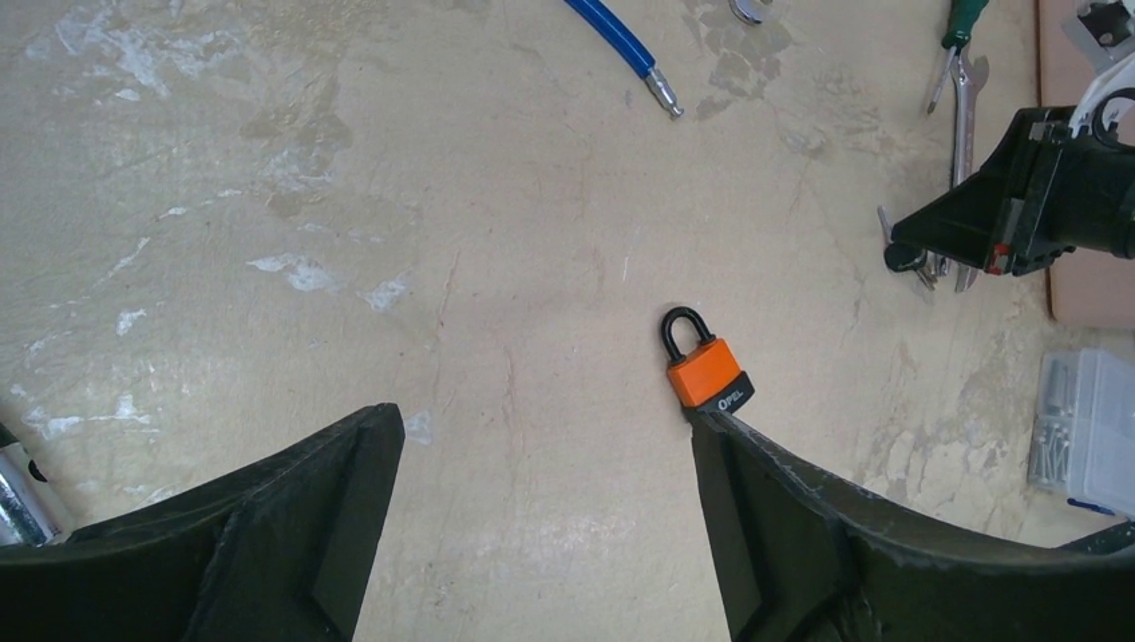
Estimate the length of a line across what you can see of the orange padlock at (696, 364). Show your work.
Physical size ≈ 4.3 cm
Endpoints: (670, 381), (727, 345)
Size in pixels = √((727 − 670)² + (381 − 345)²) = 67 px
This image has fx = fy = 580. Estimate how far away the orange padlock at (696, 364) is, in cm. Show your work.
Distance = focal length × physical size ÷ size in pixels = 580 × 4.3 ÷ 67 = 37.2 cm
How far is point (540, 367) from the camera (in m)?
0.32
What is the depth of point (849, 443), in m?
0.43
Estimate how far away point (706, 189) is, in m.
0.38
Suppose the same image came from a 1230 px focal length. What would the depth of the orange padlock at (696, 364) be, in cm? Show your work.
Distance = focal length × physical size ÷ size in pixels = 1230 × 4.3 ÷ 67 = 78.9 cm
